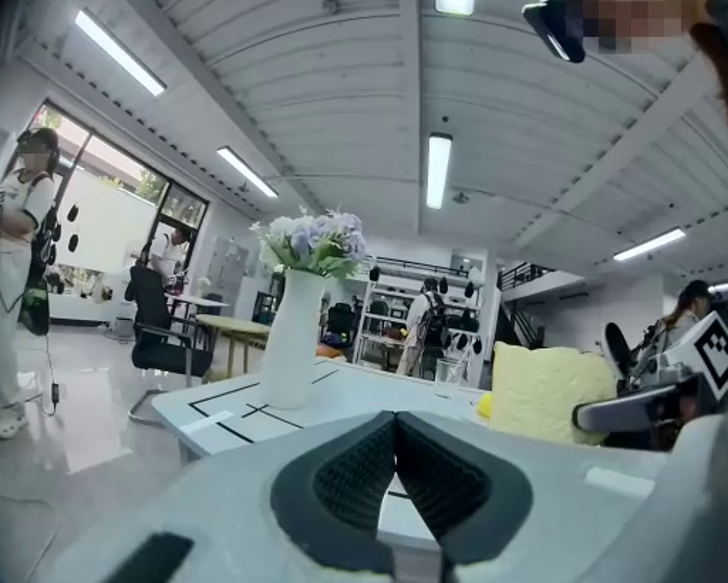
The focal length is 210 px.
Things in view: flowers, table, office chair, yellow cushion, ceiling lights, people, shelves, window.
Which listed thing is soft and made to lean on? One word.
Cushion
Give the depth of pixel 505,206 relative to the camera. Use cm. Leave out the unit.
270
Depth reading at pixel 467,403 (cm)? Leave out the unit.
48
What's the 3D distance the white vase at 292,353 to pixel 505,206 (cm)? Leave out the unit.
352
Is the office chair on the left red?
No, it's black.
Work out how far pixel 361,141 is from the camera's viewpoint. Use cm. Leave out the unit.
228
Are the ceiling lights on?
Yes, they're lit.
